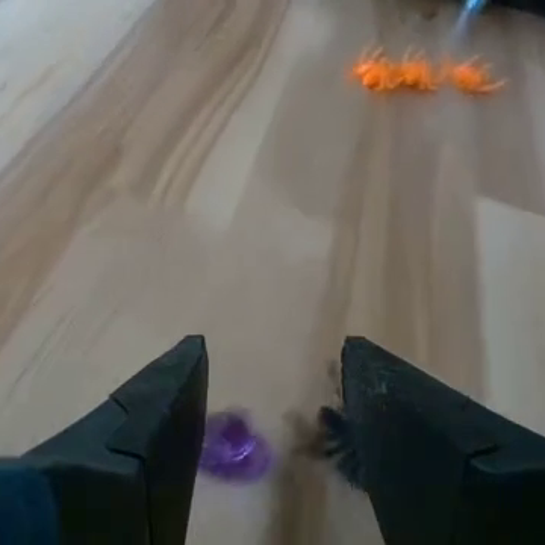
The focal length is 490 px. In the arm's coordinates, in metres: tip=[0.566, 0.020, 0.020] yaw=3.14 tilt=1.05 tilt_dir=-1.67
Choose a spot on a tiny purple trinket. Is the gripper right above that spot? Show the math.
Tiny purple trinket: pixel (235, 445)
Spot straight below the gripper: (259, 408)
Offset right in the picture ~ -0.006 m
Offset up in the picture ~ -0.011 m
Picture right, in the arm's axes = (cos(yaw), sin(yaw)) = (cos(3.14), sin(3.14)) = (-1.000, 0.002)
Picture up, in the arm's axes = (-sin(yaw), cos(yaw)) = (-0.002, -1.000)
Move = offset right * picture right + offset up * picture up = -0.006 * (-1.000, 0.002) + (-0.011) * (-0.002, -1.000) = (0.006, 0.011) m
Goal = tip + move = (0.566, 0.020) + (0.006, 0.011) = (0.572, 0.031) m
Distance to move = sqrt(0.006**2 + 0.011**2) = 0.013 m
Lined up (within 0.02 m)? 0.013 < 0.02, so yes
